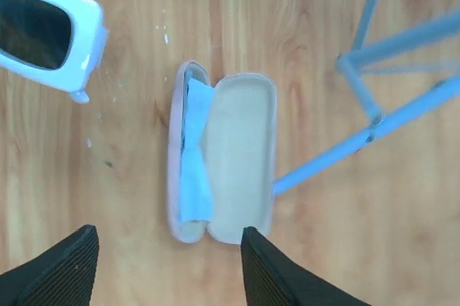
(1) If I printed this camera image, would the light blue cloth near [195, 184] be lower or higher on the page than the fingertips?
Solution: The light blue cloth near [195, 184] is higher in the camera image.
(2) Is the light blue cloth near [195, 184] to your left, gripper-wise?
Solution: No
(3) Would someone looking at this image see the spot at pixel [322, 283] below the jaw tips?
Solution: Yes.
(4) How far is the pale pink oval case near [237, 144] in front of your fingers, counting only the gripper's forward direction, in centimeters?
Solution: Looks like 21.9 cm.
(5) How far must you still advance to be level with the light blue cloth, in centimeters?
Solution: Around 17.6 cm forward.
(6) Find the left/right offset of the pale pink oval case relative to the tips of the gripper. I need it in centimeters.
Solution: About 5.6 cm right, I think.
